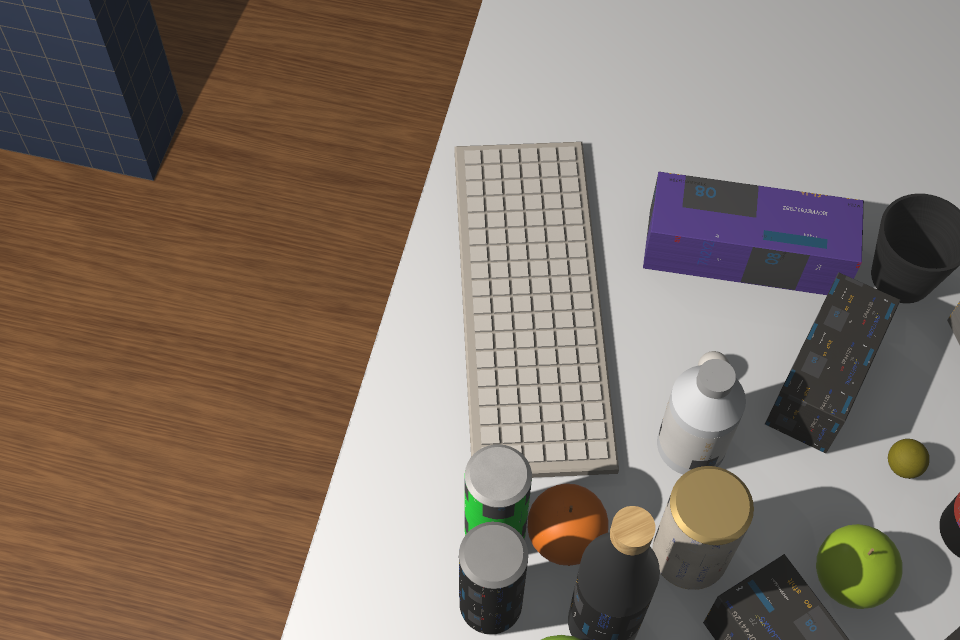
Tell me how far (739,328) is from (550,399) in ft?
0.659

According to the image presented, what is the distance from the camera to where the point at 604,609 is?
3.268ft

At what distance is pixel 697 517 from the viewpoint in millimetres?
1037

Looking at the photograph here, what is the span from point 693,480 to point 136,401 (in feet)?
3.654

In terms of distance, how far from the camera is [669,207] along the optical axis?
4.080ft

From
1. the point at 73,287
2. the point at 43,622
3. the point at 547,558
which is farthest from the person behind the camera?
the point at 73,287

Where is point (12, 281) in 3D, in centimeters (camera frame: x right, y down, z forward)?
(-71.7, -5.9, 203.7)

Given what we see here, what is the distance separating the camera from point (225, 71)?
88.12 inches

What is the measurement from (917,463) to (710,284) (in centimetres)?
25.6

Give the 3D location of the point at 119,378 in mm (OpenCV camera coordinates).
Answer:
(-532, 86, 1959)

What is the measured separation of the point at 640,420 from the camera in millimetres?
1211

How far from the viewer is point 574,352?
1.224 meters

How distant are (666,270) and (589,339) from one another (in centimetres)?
11.5

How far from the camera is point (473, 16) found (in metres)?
2.302

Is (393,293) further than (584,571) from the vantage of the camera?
Yes

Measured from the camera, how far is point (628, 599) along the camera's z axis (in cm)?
97.8

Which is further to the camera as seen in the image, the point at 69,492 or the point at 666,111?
the point at 69,492
